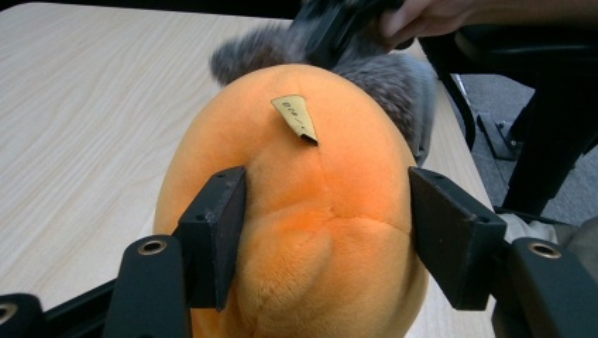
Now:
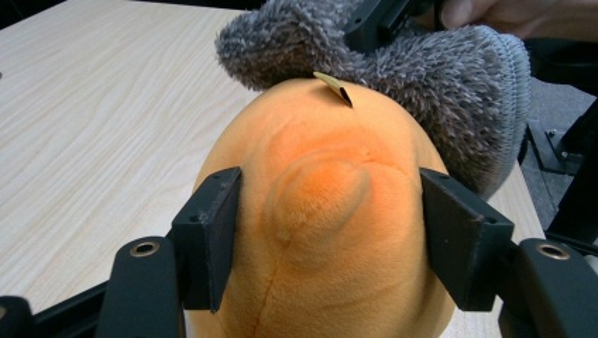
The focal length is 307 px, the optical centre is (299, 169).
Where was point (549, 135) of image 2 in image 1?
[499, 127]
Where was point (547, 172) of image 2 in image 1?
[501, 160]
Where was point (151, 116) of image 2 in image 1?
[116, 115]
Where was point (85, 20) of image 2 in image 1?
[36, 24]
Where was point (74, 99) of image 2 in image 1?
[30, 102]
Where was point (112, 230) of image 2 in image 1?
[82, 224]
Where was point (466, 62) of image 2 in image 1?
moved
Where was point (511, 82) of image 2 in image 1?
moved
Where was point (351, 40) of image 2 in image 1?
moved
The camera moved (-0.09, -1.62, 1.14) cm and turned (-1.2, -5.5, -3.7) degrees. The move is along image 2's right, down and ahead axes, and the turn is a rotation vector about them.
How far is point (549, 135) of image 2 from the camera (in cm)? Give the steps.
Match in image 1: (499, 127)
Lens distortion: small
Corrected for the turn = (499, 127) rotated by (1.2, 5.5, 3.7) degrees = (547, 132)
Parallax in y = 132 - 135 = -3 px, too small to triangulate
Depth by eye: about 123.6 cm
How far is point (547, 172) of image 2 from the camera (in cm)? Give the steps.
Match in image 1: (501, 160)
Lens distortion: small
Corrected for the turn = (501, 160) rotated by (1.2, 5.5, 3.7) degrees = (547, 168)
Parallax in y = 168 - 172 = -4 px, too small to triangulate
Depth by eye: about 111.3 cm
